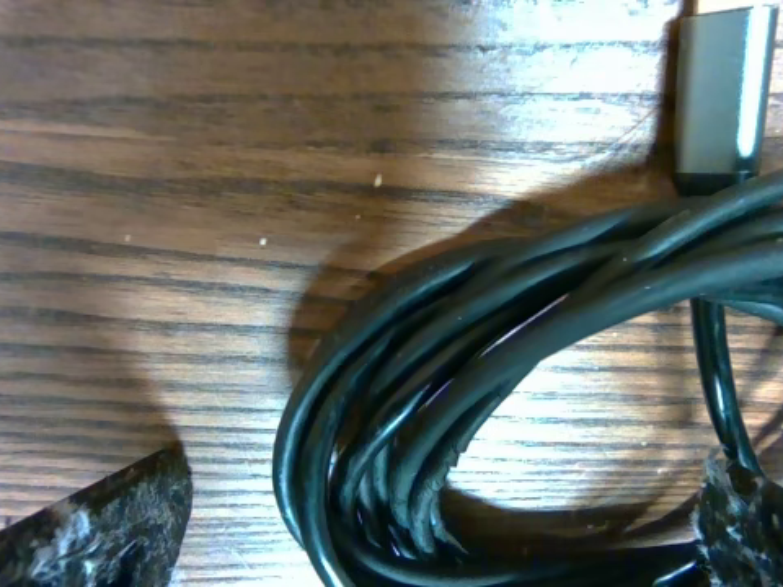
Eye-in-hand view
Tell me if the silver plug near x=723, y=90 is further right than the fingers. Yes
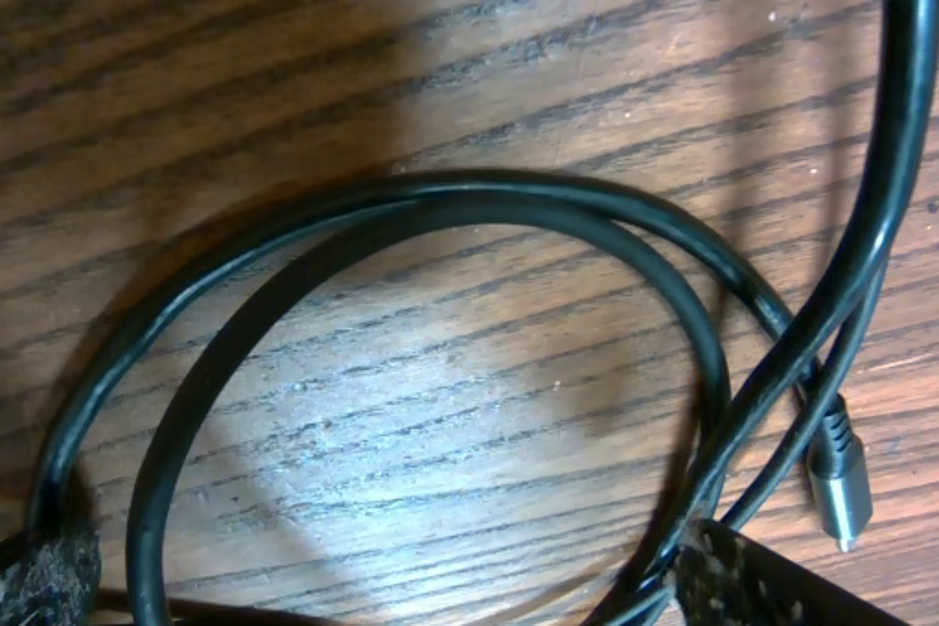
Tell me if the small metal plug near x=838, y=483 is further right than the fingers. Yes
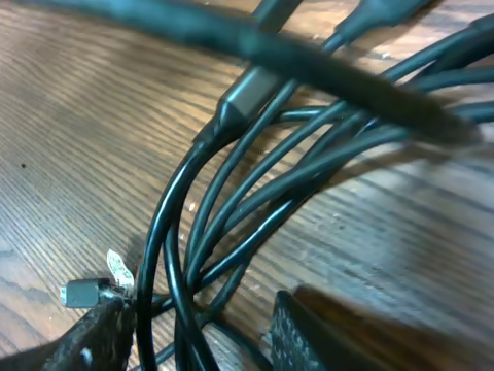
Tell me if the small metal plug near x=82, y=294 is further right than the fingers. No
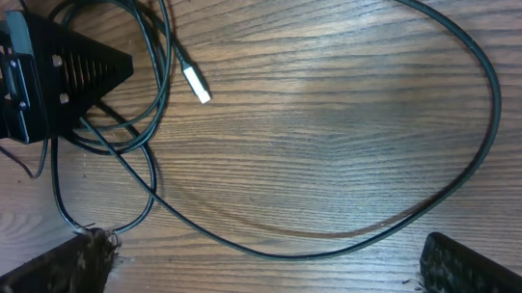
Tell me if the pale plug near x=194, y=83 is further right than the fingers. No
